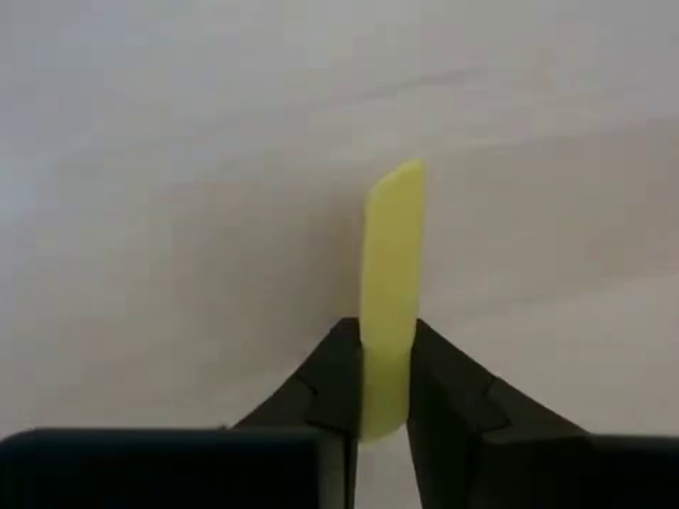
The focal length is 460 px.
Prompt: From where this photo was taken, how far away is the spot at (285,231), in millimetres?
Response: 111 millimetres

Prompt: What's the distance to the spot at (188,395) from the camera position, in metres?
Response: 0.108 metres

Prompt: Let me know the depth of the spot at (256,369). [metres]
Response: 0.112 metres

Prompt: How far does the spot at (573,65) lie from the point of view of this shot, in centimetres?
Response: 12.7 centimetres

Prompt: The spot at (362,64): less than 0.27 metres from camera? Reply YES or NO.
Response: YES

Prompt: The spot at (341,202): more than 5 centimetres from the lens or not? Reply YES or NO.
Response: YES

